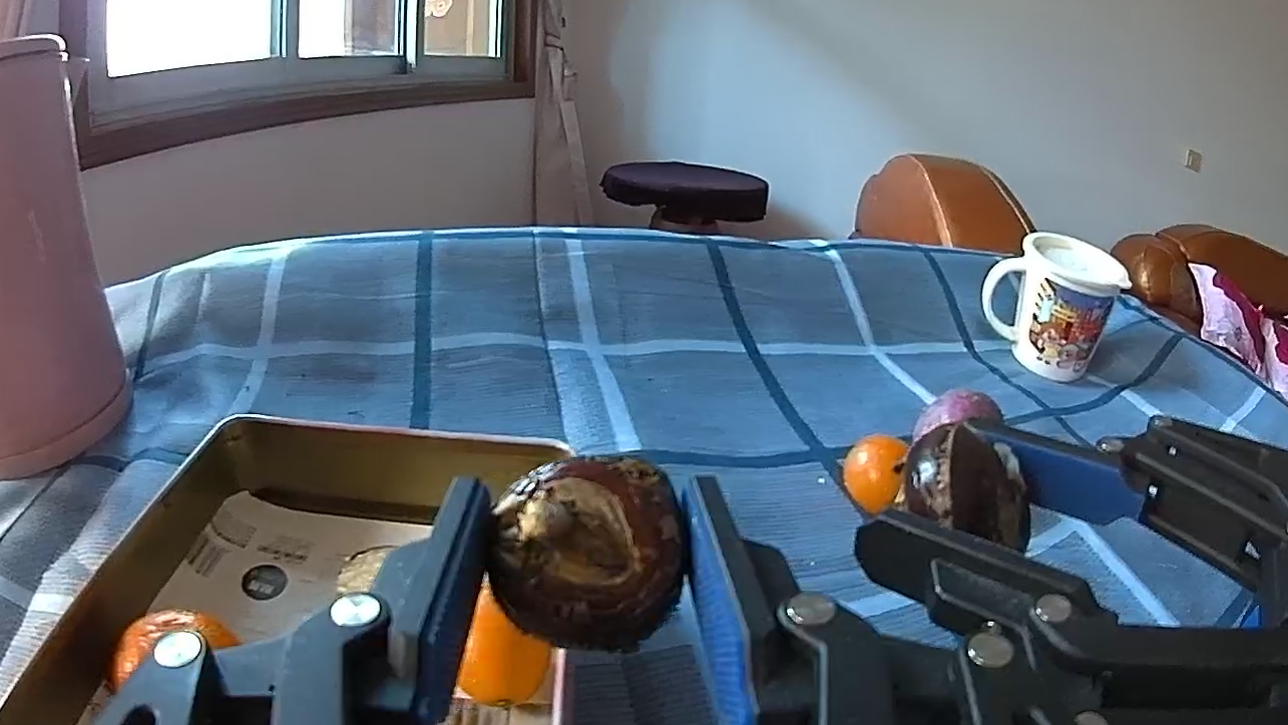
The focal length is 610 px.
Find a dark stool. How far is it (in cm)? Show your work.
Pixel: (693, 197)
Endpoints: (602, 187), (766, 208)
Apparent span = sqrt((766 - 602)^2 + (208 - 187)^2) = 165 px
Real span: about 57.7 cm
Distance from the camera = focal length * real span / apparent span = 610 * 57.7 / 165 = 213.3 cm
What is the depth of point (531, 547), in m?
0.101
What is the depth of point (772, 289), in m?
0.428
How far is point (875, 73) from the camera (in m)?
2.080
